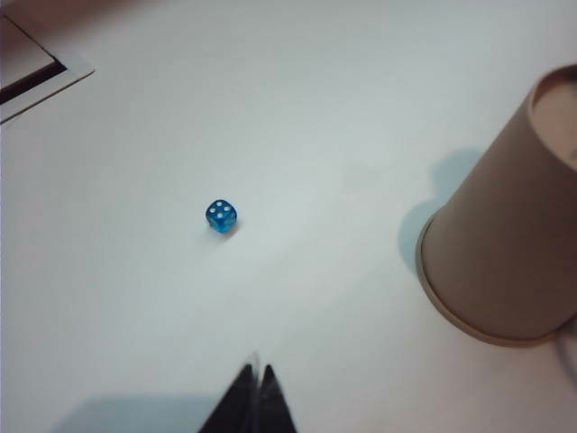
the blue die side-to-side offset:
left 2.8cm
